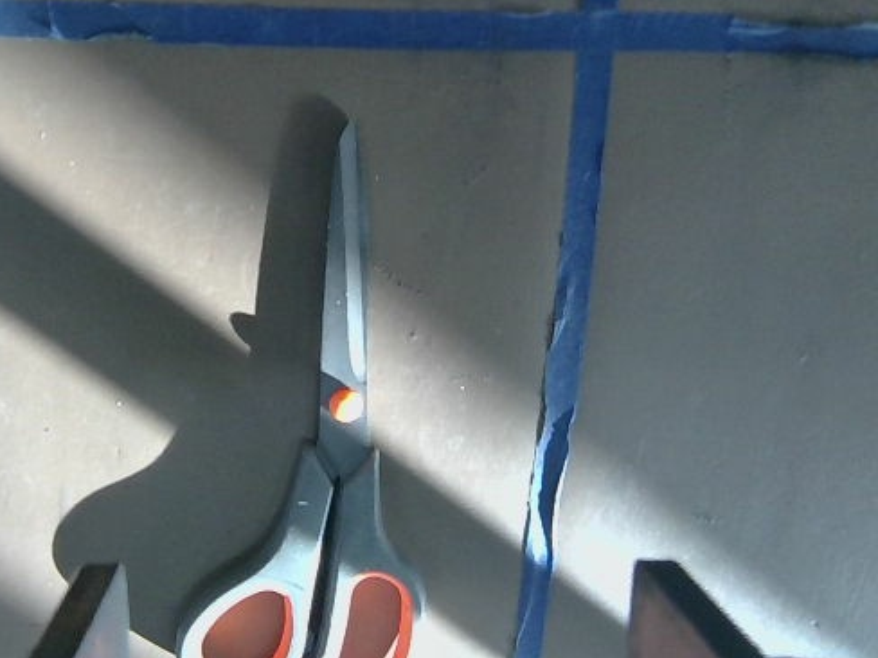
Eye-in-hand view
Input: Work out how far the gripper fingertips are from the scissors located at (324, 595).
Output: 11.0 centimetres
